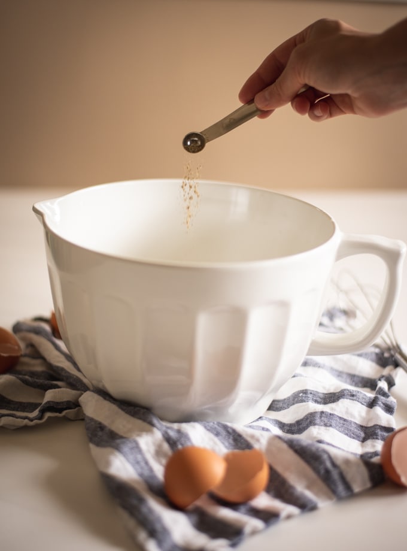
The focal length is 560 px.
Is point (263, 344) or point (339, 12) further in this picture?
point (339, 12)

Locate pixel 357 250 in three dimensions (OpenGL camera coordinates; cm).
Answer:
(14, 2, -52)

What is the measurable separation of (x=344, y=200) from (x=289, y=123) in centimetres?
27

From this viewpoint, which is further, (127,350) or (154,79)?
(154,79)

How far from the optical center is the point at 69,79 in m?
1.40

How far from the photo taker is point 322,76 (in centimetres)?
60

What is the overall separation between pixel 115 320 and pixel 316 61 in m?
0.35

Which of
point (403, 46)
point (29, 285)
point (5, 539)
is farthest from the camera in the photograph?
point (29, 285)

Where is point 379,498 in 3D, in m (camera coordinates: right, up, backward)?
(0.15, -0.19, -0.48)

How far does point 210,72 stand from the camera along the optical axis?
1.46 metres

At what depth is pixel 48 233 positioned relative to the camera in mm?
502

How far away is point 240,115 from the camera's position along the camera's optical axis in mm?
691

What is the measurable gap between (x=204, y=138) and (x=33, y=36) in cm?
85

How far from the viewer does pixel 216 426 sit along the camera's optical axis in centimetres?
52

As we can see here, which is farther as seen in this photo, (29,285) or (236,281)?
(29,285)

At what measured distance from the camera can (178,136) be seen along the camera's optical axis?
1.52 metres

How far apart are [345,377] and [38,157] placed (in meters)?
1.09

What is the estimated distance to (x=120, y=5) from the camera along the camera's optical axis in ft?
4.46

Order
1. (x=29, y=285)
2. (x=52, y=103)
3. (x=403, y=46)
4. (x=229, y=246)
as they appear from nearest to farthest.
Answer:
(x=403, y=46) < (x=229, y=246) < (x=29, y=285) < (x=52, y=103)

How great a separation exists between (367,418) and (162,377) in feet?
0.78

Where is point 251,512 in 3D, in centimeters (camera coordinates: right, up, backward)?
(4, -19, -44)

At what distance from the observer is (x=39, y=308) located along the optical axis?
2.70ft

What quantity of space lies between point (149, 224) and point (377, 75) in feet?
1.06
